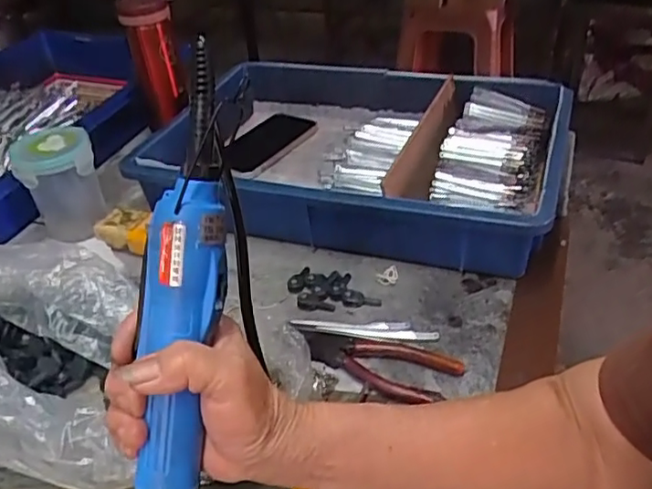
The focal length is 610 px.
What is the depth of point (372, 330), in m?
0.515
